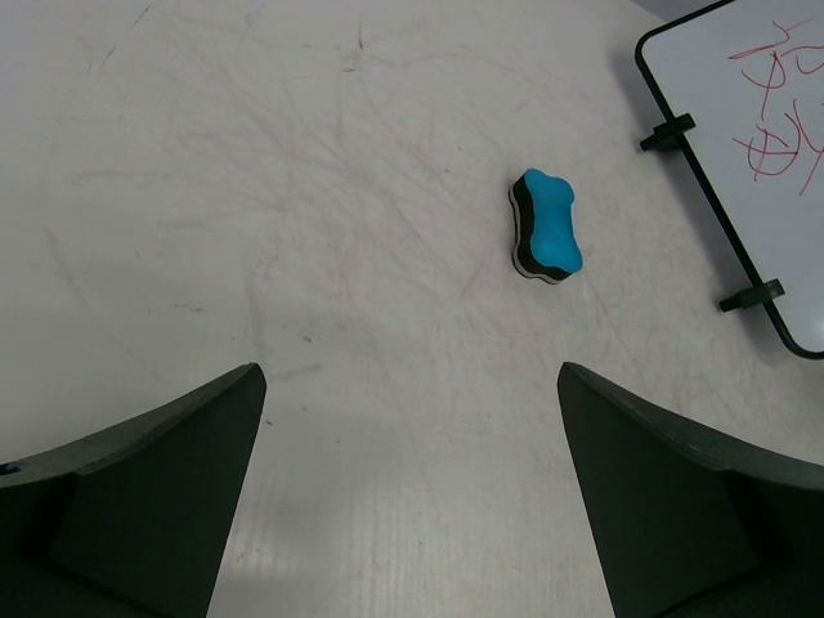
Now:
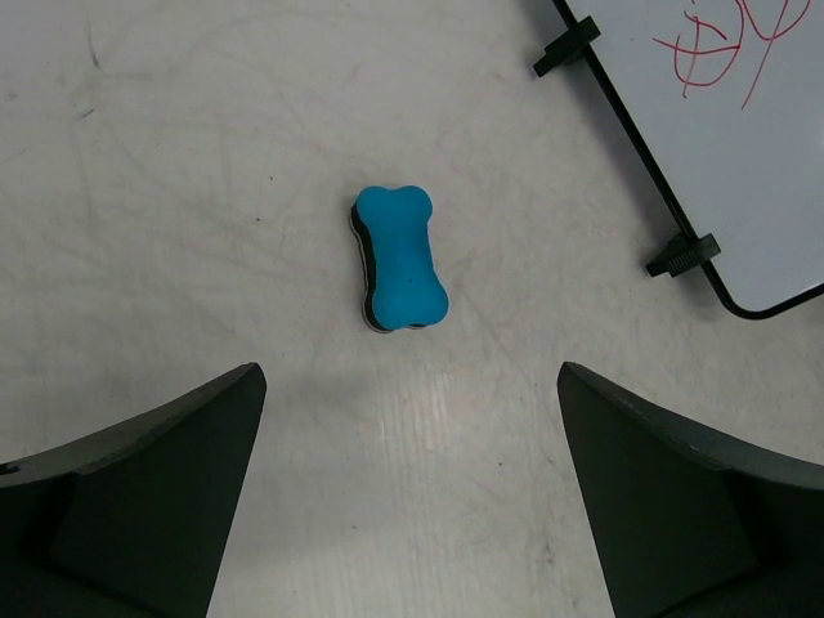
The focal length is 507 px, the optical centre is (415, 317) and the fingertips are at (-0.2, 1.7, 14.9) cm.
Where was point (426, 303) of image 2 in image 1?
[567, 256]
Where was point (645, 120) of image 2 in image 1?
[724, 190]
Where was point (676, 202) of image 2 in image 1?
[746, 254]
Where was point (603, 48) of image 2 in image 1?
[693, 139]
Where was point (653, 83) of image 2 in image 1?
[732, 167]
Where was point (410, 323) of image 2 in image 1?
[554, 266]
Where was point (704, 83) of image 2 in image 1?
[771, 173]
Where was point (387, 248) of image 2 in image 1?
[543, 211]
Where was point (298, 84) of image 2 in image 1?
[483, 101]
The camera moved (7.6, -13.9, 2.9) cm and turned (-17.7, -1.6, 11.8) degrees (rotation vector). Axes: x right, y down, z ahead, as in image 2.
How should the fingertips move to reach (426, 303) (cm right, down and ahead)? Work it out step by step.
In image 1: (567, 256)
Lens distortion: small
Corrected for the turn = (567, 256) rotated by (17.7, 1.6, -11.8) degrees = (564, 49)
Shift in y = 49 − 303 = -254 px
Pixels from centre = 49 − 317 = -268 px
Depth = (focal length × move down − pixels from centre × move ahead) / shift = (507 × (-13.9) − (-268) × 2.9) / (-254) = (-7047.3 − (-777.2)) / (-254) = -6270.1 / (-254) = 24.7 cm
Right of the camera = (x − centre x) × depth / focal length = (426 − 415) × 24.7 / 507 = 0.5 cm
Down from the camera = (y − centre y) × depth / focal length = (303 − 317) × 24.7 / 507 = -0.7 cm
From the fingertips = (right, down, depth) − fingertips = (0.5, -0.7, 24.7) − (-0.2, 1.7, 14.9) = (0.7, -2.4, 9.8) cm
Between the fingers? no
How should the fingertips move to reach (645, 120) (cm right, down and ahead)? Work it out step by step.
In image 1: (724, 190)
Lens distortion: small
Corrected for the turn = (724, 190) rotated by (17.7, 1.6, -11.8) degrees = (741, -79)
Shift in y = -79 − 120 = -199 px
Pixels from centre = -79 − 317 = -396 px
Depth = (focal length × move down − pixels from centre × move ahead) / shift = (507 × (-13.9) − (-396) × 2.9) / (-199) = (-7047.3 − (-1148.4)) / (-199) = -5898.9 / (-199) = 29.6 cm
Right of the camera ≈ 13.6 cm
Down from the camera ≈ -11.6 cm
From the fingertips = (right, down, depth) − fingertips = (13.6, -11.6, 29.6) − (-0.2, 1.7, 14.9) = (13.8, -13.3, 14.7) cm
Between the fingers? no
